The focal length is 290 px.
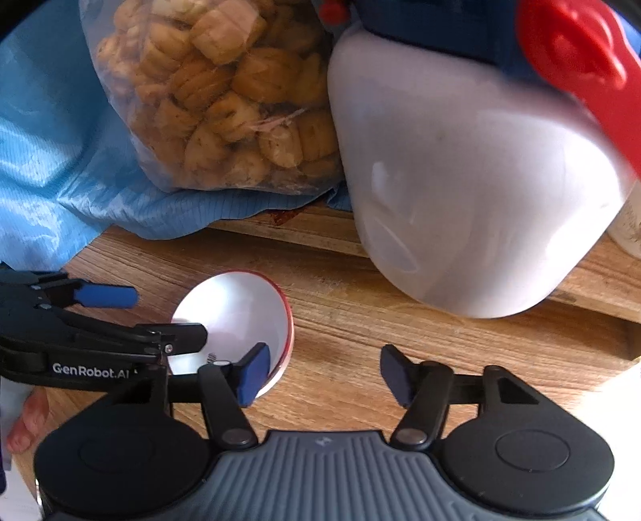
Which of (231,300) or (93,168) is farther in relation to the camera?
(93,168)

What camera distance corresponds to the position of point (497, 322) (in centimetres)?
17.4

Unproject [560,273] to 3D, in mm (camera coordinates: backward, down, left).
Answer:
(-78, -2, -81)

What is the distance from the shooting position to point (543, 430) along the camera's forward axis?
0.157ft

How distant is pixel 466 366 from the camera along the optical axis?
6.50 inches

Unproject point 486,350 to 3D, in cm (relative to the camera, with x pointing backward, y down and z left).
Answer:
(-16.7, 4.6, -10.4)

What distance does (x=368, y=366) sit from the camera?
0.179m

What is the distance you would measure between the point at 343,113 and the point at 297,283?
0.504ft

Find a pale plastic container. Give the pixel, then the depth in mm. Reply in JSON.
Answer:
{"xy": [472, 192], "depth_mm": 58}

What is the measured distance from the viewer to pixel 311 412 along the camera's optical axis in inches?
6.72

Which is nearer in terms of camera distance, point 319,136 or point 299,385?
point 319,136

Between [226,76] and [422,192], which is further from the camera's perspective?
[226,76]

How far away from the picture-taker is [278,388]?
182 mm

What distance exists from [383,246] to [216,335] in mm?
137

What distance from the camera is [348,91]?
0.069 metres

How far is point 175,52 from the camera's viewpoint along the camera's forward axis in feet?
0.296

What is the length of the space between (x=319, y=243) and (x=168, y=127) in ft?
0.346

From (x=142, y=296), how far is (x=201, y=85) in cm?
21.0
